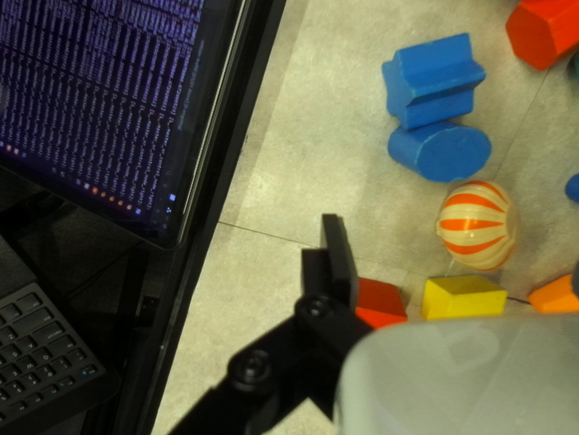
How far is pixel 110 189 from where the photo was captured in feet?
0.830

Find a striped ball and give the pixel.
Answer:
(475,225)

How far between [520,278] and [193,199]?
252mm

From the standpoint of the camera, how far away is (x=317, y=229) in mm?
283

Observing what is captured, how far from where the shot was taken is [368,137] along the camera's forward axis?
26.7cm

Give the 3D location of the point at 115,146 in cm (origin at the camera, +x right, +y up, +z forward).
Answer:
(-10.0, 4.1, 24.7)

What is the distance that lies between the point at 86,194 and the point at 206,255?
8.1cm

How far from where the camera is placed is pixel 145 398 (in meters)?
0.311

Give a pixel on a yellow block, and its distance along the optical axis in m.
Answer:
(464,297), 0.281 m

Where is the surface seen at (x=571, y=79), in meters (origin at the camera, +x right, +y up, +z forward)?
(0.180, 0.088, 0.278)

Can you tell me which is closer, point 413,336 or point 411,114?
point 413,336

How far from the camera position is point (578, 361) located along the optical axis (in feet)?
0.239

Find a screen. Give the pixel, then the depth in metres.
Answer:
(68, 104), 0.252 metres

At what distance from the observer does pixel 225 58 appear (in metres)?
0.221

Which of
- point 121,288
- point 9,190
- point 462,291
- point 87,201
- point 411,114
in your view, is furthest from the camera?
point 121,288

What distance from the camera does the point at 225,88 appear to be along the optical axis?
0.226 meters

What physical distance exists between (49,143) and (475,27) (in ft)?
0.868

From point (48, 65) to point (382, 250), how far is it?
0.784ft

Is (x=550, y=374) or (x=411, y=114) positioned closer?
(x=550, y=374)

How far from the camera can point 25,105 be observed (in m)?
0.263
